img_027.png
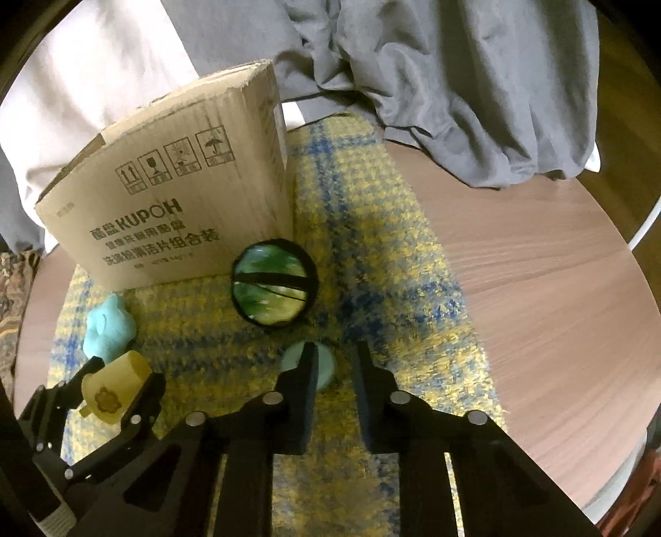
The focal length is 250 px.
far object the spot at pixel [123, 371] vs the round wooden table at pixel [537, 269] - The round wooden table at pixel [537, 269].
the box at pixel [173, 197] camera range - 0.132 m.
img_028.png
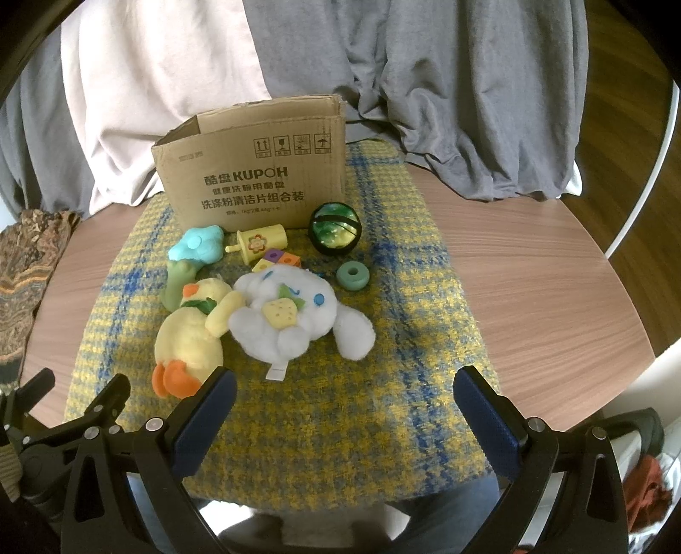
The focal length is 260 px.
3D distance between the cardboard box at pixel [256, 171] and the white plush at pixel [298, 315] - 0.175 m.
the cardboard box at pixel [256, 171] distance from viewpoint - 0.257 m.
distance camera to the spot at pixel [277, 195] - 0.287 m.
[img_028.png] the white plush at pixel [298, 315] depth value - 0.195 m.
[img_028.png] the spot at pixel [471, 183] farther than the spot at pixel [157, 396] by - 0.196 m.
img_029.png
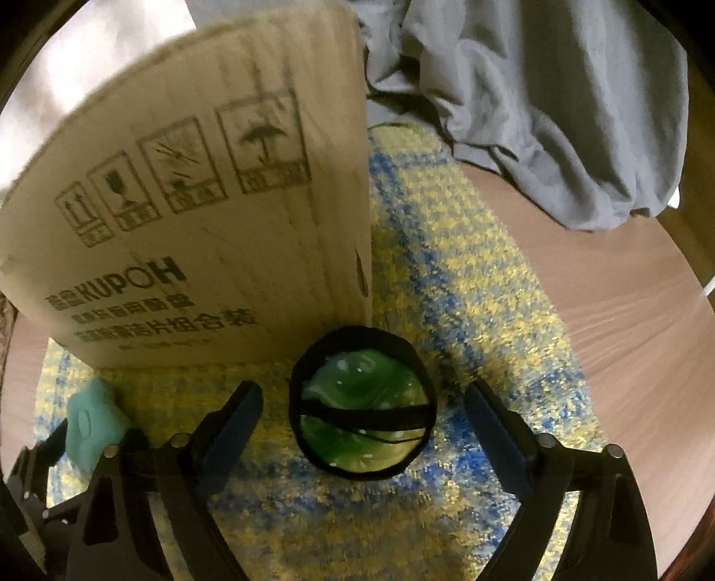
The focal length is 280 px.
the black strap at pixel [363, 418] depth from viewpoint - 0.084 m.
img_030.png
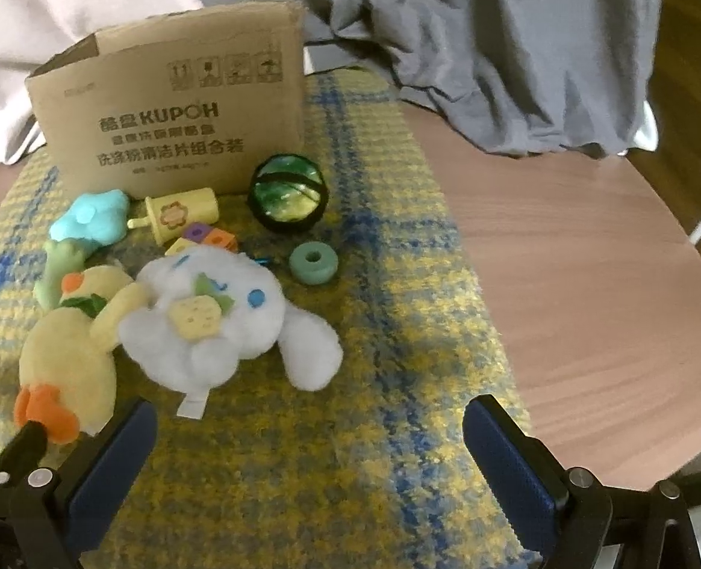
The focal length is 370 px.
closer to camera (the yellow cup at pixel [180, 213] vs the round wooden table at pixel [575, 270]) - The yellow cup.
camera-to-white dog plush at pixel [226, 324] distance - 0.175 m.
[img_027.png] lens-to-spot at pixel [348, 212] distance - 0.244 m.
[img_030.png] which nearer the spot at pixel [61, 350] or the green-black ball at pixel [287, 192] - The spot at pixel [61, 350].
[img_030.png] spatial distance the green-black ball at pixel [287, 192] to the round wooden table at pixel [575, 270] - 0.265 m.
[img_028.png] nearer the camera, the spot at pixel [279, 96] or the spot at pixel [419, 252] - The spot at pixel [419, 252].
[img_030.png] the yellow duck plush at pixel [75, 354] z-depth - 0.152 m.
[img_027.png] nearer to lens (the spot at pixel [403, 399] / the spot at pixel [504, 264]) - The spot at pixel [403, 399].
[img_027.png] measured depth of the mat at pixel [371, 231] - 0.227 m.
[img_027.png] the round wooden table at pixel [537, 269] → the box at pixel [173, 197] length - 0.320 m.
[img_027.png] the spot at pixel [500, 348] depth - 0.166 m.
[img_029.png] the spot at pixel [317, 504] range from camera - 0.107 m.
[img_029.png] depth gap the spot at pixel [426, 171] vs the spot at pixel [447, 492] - 0.146 m.
